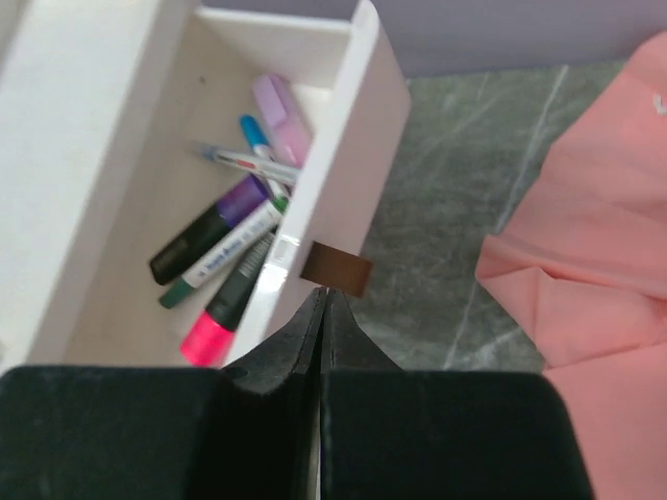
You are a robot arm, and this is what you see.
The z-distance from the camera to point (551, 471) is 29 mm.
The straight-line distance between point (443, 39) and point (551, 471) is 420 mm.
Looking through the camera, point (387, 196) is about 423 mm away.
The estimated depth of point (408, 170) from the camera is 420 mm.
The estimated depth of point (213, 278) from the camera is 286 mm.
